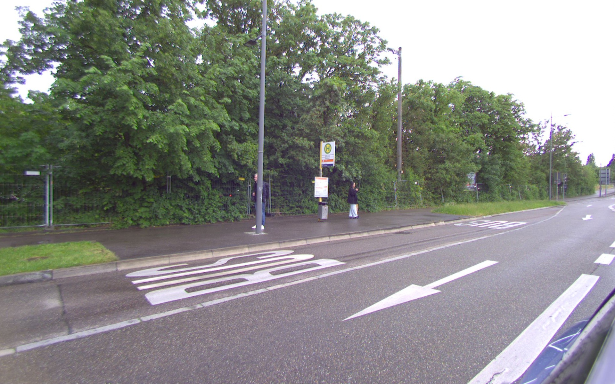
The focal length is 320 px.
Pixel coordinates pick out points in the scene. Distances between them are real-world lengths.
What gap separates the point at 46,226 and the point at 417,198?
21.6 meters

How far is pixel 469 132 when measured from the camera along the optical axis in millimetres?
34156

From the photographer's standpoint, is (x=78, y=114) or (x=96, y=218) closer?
(x=78, y=114)

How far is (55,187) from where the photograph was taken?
431 inches

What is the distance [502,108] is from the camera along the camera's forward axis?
112 feet

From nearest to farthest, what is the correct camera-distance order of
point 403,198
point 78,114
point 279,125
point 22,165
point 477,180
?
point 78,114
point 22,165
point 279,125
point 403,198
point 477,180

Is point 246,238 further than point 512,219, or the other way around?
point 512,219

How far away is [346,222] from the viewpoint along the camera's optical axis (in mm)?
13329

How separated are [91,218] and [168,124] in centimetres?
430

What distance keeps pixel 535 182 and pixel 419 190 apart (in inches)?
1309

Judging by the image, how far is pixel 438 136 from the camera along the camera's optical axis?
27030mm

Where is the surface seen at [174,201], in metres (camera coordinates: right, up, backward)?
(-4.81, -0.47, -11.87)

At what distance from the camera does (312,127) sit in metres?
16.2

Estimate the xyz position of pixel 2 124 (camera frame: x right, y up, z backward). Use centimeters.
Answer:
(-901, 186, -953)

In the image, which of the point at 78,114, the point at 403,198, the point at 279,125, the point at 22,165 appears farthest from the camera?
the point at 403,198

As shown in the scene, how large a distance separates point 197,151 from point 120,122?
2421 millimetres

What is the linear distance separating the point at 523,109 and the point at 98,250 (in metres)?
42.5

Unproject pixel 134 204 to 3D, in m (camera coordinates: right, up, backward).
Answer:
(-5.89, -0.53, -11.08)

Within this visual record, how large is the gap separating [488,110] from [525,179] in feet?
35.7

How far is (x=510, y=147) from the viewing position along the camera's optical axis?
3555cm

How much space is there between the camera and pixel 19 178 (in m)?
10.2

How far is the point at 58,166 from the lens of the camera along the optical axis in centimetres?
1013

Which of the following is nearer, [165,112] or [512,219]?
[165,112]
